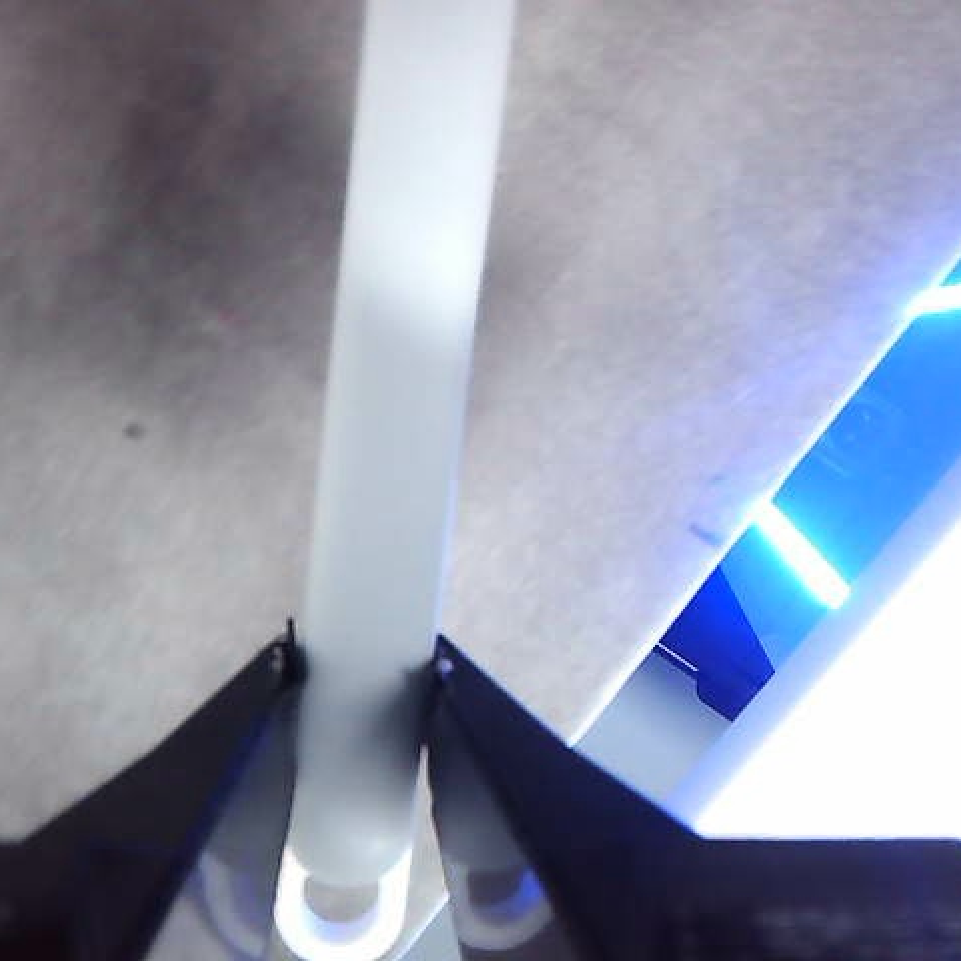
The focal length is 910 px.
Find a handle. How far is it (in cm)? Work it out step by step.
Position in the image: (397, 401)
Edges: (318, 473), (456, 484)
Size in pixels = sqrt((456 - 318)**2 + (484 - 473)**2) = 138 px
True size ~ 1.7 cm
Distance from the camera = focal length * true size / size in pixels = 910 * 1.7 / 138 = 11.2 cm
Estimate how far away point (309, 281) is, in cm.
23.9
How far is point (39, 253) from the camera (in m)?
0.249
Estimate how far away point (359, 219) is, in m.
0.110
